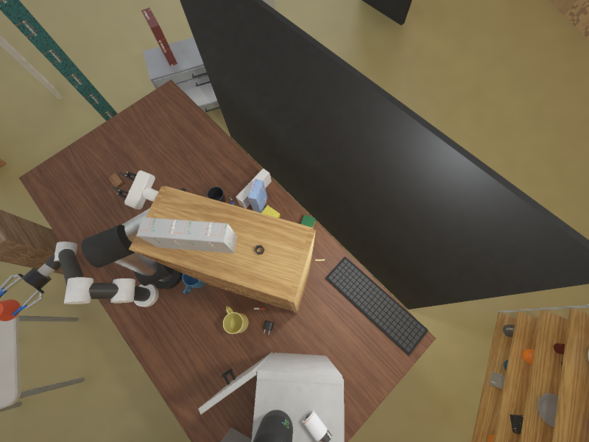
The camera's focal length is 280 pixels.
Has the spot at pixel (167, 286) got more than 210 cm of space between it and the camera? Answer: Nope.
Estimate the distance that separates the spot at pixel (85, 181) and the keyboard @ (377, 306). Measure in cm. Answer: 150.5
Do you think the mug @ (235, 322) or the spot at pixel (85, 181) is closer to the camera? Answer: mug @ (235, 322)
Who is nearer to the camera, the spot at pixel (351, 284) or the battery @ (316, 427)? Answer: battery @ (316, 427)
